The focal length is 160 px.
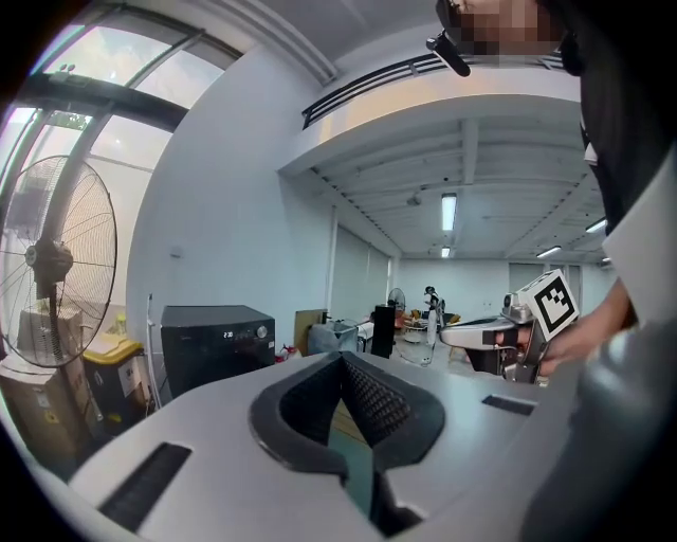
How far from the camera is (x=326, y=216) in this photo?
254.3cm

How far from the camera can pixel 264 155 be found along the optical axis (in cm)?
154.5

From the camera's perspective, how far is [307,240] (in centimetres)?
221.5

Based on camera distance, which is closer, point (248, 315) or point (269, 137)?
point (248, 315)

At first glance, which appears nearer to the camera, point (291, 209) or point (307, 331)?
point (291, 209)

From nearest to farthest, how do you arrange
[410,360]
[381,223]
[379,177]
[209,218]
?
[209,218] < [379,177] < [410,360] < [381,223]

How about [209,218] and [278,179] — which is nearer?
[209,218]

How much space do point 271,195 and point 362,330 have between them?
294.8 centimetres

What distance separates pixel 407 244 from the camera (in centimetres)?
515.0

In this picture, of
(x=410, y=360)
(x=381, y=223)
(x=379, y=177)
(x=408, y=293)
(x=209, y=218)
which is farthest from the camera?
(x=408, y=293)

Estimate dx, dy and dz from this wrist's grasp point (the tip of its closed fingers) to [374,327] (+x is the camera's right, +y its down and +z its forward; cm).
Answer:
(71.1, 103.7, 292.0)

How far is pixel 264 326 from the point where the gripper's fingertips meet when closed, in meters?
0.91

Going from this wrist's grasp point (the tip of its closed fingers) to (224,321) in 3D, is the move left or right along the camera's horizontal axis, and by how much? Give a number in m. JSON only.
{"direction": "left", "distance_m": 0.611}

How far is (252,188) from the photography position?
58.51 inches

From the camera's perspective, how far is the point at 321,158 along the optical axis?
151.0 centimetres

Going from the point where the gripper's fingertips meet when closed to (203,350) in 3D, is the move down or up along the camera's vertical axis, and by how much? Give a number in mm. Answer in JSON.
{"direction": "down", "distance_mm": 313}

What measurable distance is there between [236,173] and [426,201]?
9.580 ft

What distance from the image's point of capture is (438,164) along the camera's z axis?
63.94 inches

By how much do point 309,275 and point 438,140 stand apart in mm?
2352

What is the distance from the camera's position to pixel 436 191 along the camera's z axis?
2.16 metres

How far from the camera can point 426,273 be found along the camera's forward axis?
5.94 metres

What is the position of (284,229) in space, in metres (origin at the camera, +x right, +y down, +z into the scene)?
(-0.678, -0.542, 1.878)

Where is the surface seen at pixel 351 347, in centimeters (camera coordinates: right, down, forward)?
(18.3, 106.2, 212.9)

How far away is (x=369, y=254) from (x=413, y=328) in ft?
8.85

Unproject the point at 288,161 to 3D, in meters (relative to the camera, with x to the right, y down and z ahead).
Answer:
(-0.596, -1.318, 1.612)

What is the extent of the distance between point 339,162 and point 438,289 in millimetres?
5842

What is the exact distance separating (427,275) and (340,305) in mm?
4502
